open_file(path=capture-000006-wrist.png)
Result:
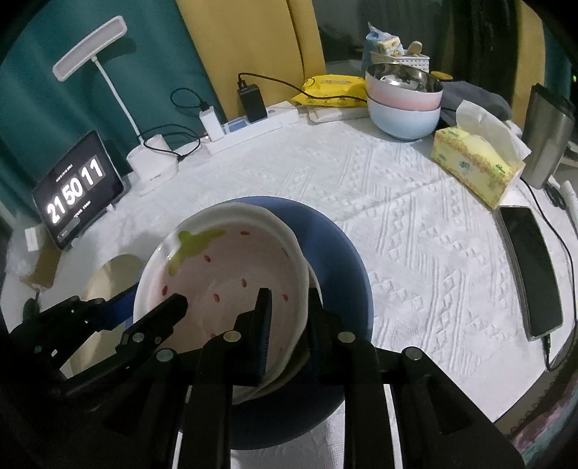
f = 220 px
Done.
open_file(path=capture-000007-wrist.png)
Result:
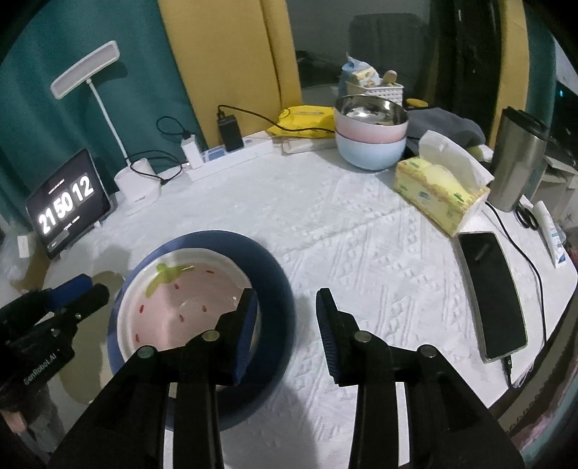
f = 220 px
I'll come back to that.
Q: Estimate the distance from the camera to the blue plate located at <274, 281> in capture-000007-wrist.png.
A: 14.9 centimeters
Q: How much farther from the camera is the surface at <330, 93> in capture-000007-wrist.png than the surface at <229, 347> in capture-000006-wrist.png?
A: 56.5 centimeters
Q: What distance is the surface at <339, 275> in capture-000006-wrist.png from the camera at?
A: 12.2 centimeters
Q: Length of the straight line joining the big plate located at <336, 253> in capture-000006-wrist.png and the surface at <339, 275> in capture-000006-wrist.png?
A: 1.3 centimeters
